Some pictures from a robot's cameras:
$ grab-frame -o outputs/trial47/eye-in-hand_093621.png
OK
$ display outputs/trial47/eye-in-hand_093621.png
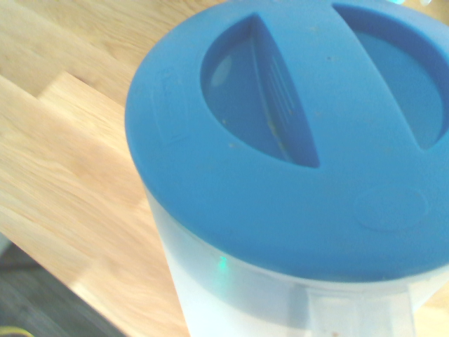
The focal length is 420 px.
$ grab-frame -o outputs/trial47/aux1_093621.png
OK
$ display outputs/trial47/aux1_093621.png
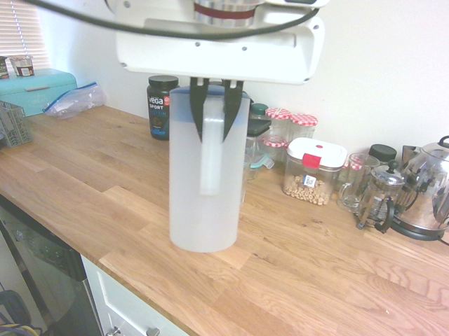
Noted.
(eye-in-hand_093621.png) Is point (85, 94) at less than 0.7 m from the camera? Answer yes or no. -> yes
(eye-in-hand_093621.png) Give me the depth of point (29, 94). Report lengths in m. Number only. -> 0.534
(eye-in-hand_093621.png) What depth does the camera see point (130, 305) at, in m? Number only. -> 0.439
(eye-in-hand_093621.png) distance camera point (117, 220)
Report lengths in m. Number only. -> 0.470
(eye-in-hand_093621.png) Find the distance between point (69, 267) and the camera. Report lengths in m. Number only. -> 0.456
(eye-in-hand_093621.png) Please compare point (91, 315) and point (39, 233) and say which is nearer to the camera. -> point (39, 233)
